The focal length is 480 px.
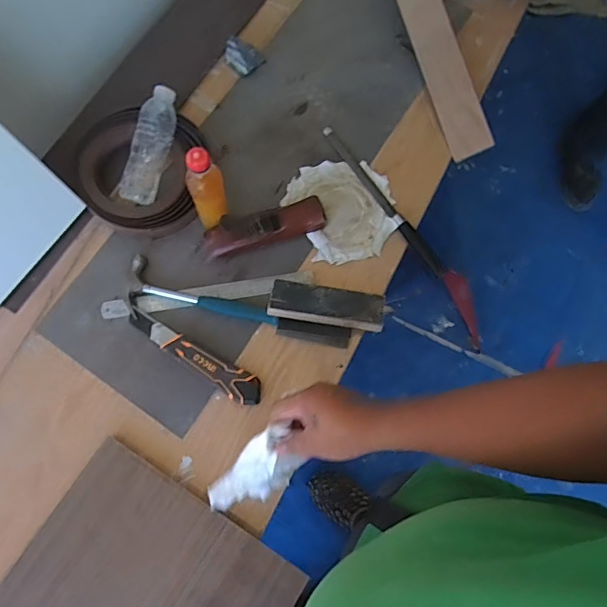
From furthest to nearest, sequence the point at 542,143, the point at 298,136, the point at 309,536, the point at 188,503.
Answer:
the point at 542,143 → the point at 309,536 → the point at 298,136 → the point at 188,503

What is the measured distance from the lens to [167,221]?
2.537 ft

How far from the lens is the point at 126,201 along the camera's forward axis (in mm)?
777

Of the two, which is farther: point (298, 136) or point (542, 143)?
point (542, 143)

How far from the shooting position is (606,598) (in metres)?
0.17

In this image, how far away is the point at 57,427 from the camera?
0.70 m

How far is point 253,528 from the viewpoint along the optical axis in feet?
2.16

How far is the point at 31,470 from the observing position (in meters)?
0.68

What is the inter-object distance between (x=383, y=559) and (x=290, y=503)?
3.126ft

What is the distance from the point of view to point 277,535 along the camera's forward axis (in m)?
1.18

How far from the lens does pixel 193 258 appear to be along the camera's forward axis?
772mm

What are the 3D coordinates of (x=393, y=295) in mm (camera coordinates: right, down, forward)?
(256, -23, 1368)

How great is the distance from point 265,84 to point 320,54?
118mm

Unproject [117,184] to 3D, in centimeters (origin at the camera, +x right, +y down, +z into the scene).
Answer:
(-29.9, -19.1, 77.5)

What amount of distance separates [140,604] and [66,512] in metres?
0.16

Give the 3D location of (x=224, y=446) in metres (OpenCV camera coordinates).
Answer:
(-0.115, 0.209, 0.698)

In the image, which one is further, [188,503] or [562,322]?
[562,322]

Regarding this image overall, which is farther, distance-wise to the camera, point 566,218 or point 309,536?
point 566,218

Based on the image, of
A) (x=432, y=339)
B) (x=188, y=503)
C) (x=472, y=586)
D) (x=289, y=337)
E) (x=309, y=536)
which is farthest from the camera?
(x=432, y=339)

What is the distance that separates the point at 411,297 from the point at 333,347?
0.70 meters

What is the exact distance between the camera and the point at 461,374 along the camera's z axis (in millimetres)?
1322

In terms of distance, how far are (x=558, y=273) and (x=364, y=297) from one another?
0.93 m

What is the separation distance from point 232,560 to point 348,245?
49.0 centimetres
